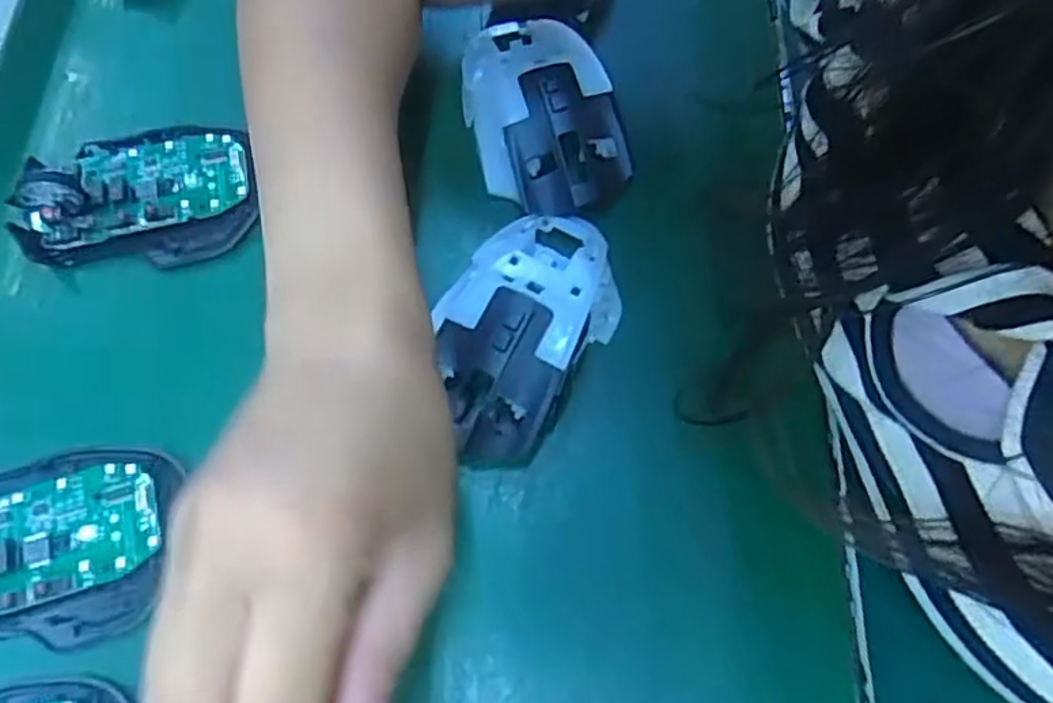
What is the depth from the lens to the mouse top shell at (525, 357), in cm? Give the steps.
Edges: (604, 237), (458, 458)
Actual size across the view ≈ 11.1 cm
Size in pixels = √((604 − 458)² + (458 − 237)²) = 265 px
Focal length ≈ 790 px
Depth = focal length × actual size / size in pixels = 790 × 11.1 / 265 = 33.1 cm
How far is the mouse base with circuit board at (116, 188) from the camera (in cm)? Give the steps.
Edges: (6, 222), (255, 194)
Actual size across the view ≈ 11.7 cm
Size in pixels = √((255 − 6)² + (222 − 194)²) = 251 px
Depth = focal length × actual size / size in pixels = 790 × 11.7 / 251 = 36.8 cm
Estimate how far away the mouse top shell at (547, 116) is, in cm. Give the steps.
Edges: (547, 18), (547, 214)
Actual size across the view ≈ 9.1 cm
Size in pixels = 214 − 18 = 196 px
Depth = focal length × actual size / size in pixels = 790 × 9.1 / 196 = 36.7 cm
